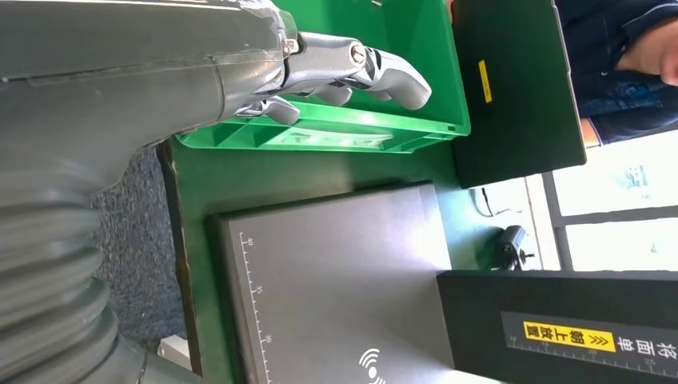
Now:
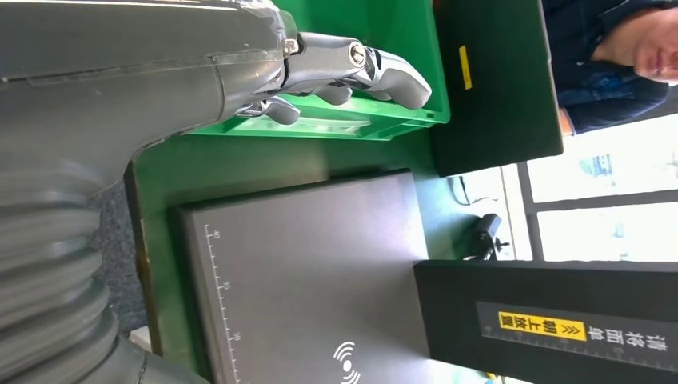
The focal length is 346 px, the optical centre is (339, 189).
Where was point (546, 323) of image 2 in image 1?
[573, 334]
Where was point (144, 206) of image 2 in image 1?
[185, 215]
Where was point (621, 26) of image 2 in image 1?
[646, 36]
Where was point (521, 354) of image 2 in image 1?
[548, 365]
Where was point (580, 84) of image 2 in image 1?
[605, 94]
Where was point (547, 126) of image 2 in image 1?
[568, 135]
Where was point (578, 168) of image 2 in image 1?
[610, 180]
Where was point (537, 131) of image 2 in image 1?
[559, 141]
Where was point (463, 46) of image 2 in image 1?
[482, 60]
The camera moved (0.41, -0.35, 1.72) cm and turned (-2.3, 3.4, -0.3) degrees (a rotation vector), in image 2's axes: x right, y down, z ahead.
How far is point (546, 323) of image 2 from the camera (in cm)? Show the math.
Match in image 1: (573, 334)
Lens distortion: small
Corrected for the turn = (573, 334) rotated by (2.3, -3.4, 0.3) degrees = (540, 314)
Disparity in y = 314 - 323 = -9 px, too small to triangulate
Estimated depth ≈ 36.1 cm
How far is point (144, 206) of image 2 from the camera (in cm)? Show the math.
Match in image 1: (185, 215)
Lens distortion: small
Corrected for the turn = (185, 215) rotated by (2.3, -3.4, 0.3) degrees = (160, 201)
Disparity in x = 160 - 144 = 16 px
Pixels from centre = 160 - 339 = -179 px
Depth = (focal length * move right - pixels from centre * move ahead) / disparity = (346 * 0.41 - (-179) * 1.72) / 16 = (141.86 - (-307.88)) / 16 = 449.74 / 16 = 28.1 cm
